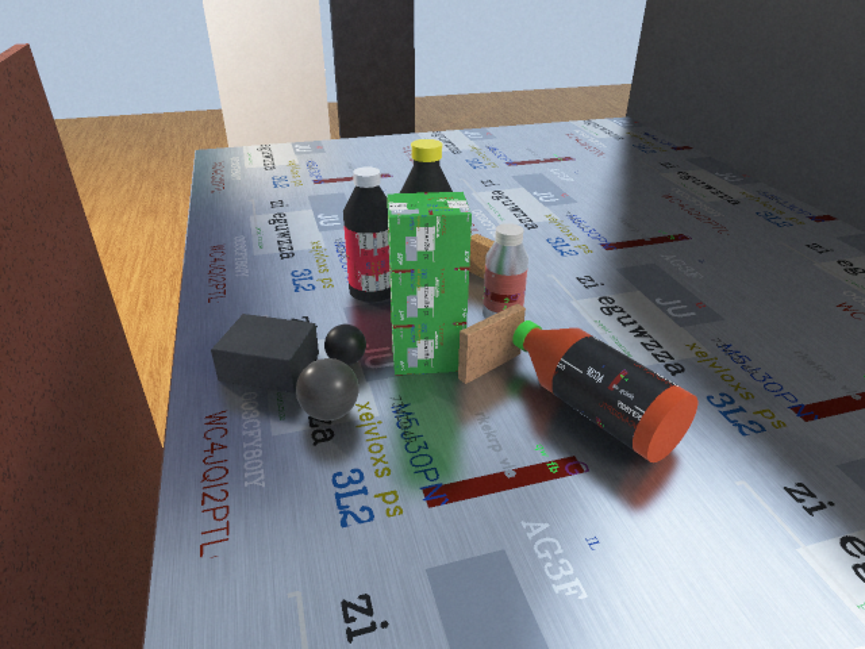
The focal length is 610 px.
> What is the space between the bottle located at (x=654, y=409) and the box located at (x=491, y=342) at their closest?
0.2 inches
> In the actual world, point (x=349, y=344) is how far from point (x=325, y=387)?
3.4 inches
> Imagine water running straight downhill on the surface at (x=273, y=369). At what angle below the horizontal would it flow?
90 deg
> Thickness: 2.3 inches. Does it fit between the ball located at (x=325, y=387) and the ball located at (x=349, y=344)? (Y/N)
N
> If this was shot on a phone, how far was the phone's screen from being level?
56 deg
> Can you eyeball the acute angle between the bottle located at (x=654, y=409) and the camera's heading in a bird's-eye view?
38 deg
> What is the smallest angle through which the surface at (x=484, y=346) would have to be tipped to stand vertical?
0 deg
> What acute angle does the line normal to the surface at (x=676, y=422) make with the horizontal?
0 deg
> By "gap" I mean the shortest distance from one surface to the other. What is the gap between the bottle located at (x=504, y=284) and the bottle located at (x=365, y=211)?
4.4 inches
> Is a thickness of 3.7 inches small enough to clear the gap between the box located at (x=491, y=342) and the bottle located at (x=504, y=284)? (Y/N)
N
